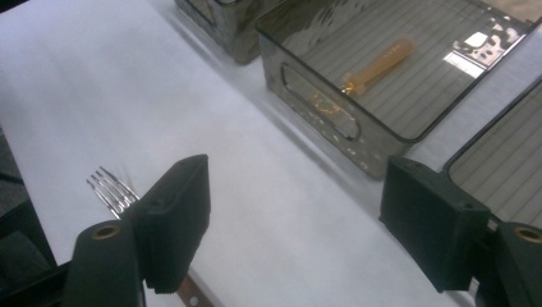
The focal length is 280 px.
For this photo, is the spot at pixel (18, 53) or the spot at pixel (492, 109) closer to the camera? The spot at pixel (492, 109)
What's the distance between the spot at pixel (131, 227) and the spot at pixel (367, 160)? 18.8 cm
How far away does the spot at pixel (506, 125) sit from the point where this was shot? 24.7 cm
